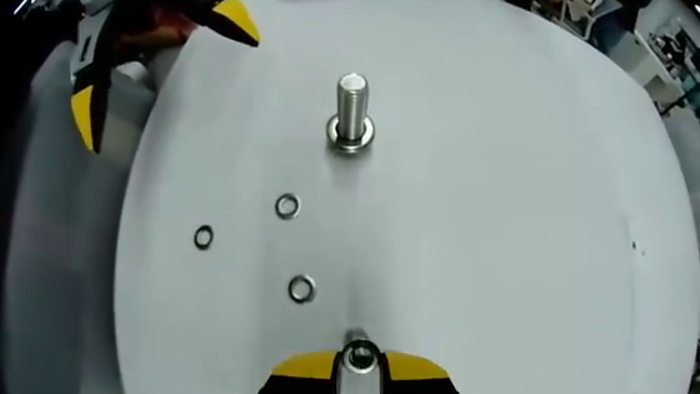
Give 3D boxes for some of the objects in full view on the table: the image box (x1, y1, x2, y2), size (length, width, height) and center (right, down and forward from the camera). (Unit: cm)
silver metal bolt: [328, 73, 375, 153]; [3.2, 2.6, 6.6]; [0.1, -5.1, 17.5] cm

